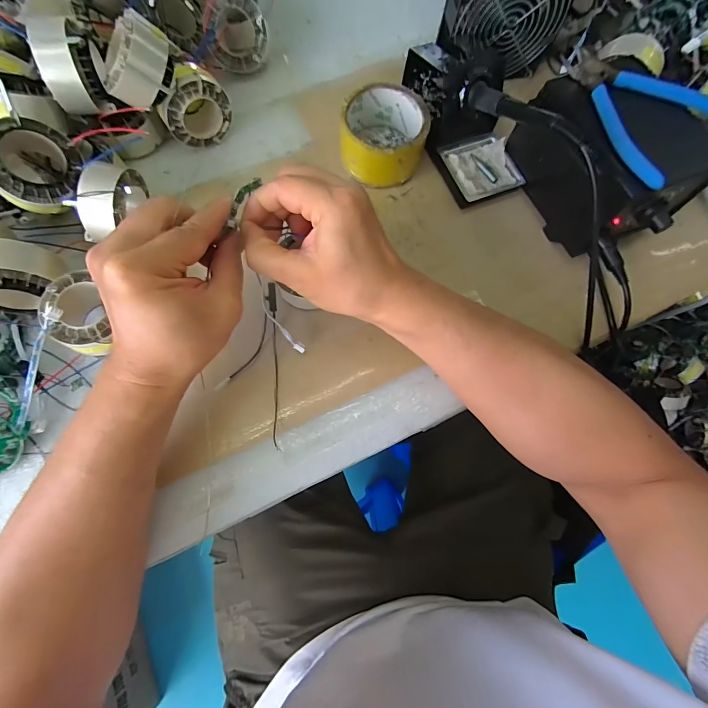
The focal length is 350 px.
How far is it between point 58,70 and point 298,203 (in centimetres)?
25.2

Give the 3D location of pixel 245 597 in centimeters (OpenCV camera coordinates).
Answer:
(-11.9, 26.8, 38.7)

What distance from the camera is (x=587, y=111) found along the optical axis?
11.67 inches

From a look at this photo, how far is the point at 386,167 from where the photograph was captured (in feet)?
1.13

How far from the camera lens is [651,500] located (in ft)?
0.79

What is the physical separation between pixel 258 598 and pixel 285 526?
79mm

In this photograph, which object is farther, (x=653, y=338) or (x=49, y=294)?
(x=653, y=338)

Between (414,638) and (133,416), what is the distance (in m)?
0.31

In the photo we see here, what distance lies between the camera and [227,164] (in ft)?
1.23

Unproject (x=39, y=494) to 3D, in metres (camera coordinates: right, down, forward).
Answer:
(-0.192, 0.086, 0.215)

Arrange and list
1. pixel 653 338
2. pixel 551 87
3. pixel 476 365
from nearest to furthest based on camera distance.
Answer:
pixel 476 365, pixel 551 87, pixel 653 338

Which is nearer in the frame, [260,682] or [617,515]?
[617,515]

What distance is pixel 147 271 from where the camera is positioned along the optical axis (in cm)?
18.9

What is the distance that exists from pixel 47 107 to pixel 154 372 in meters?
0.29

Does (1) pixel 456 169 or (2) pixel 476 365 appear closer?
(2) pixel 476 365

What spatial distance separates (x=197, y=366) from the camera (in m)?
0.23

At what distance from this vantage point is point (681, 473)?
25.0cm

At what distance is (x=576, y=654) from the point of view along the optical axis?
8.92 inches

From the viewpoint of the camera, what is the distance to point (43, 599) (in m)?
0.20

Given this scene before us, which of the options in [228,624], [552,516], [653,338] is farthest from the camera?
[653,338]

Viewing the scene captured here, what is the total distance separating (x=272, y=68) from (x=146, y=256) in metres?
0.37

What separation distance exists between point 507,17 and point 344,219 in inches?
13.04

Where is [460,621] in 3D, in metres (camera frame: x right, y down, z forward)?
(0.094, 0.238, 0.312)
